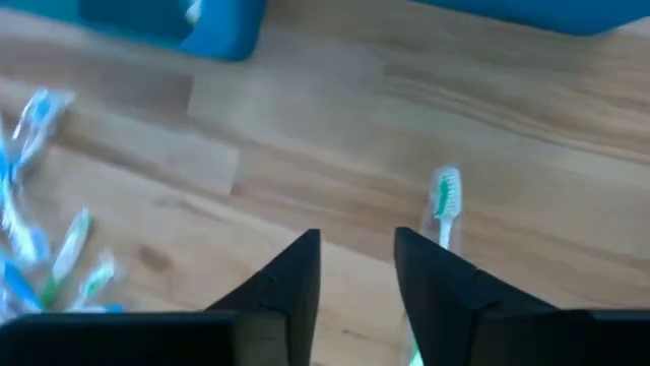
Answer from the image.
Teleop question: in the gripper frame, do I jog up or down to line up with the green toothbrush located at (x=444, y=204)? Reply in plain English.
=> To aim directly at the green toothbrush located at (x=444, y=204), the end effector must shift, in its own frame, down.
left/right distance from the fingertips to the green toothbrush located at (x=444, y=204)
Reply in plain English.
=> The horizontal offset in the image from the tool tip to the green toothbrush located at (x=444, y=204) is 58 millimetres to the right.
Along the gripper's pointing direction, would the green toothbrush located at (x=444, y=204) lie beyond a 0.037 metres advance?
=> yes
